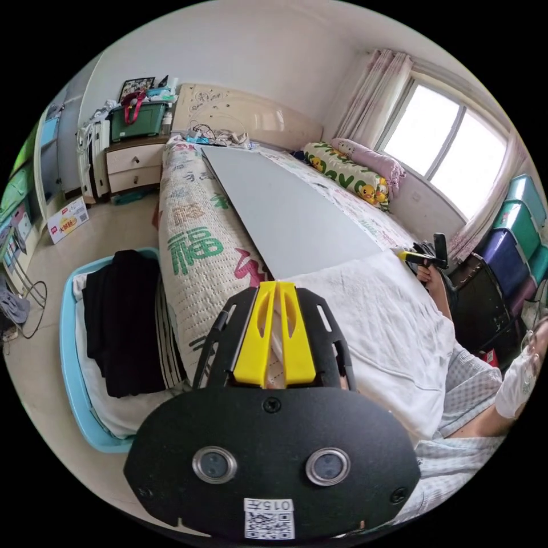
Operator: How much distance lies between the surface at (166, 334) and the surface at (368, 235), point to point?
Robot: about 33.5 in
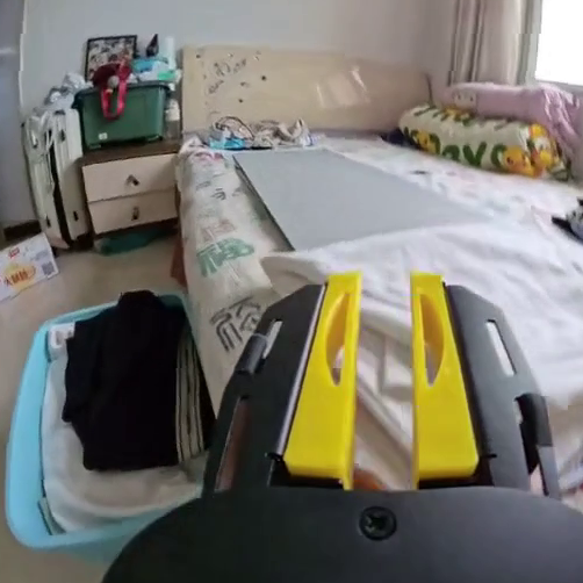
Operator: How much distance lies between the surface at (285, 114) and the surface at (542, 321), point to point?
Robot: about 103.0 in
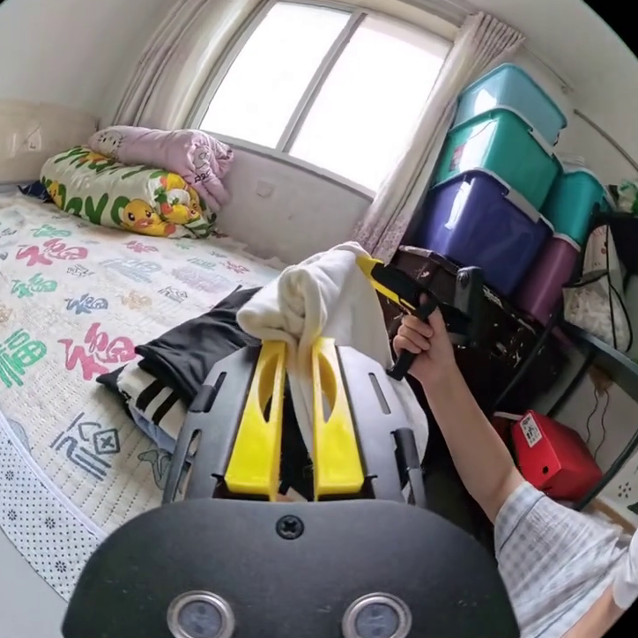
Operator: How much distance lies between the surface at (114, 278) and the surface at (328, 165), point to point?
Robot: about 64.2 in
